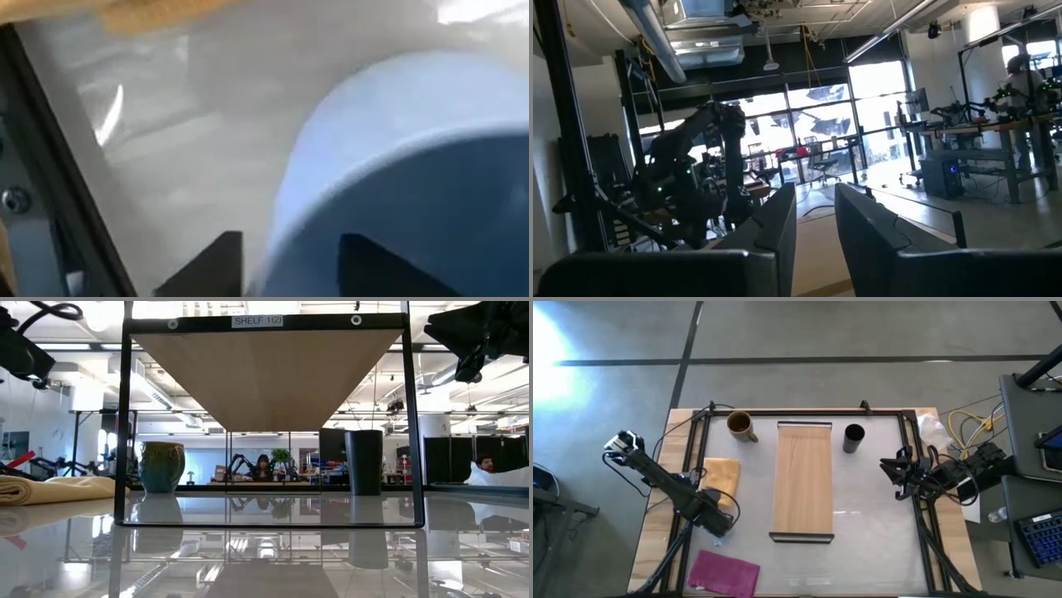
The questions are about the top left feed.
how far from the small light-blue cup near (517, 223) are the gripper tips right now 81 mm
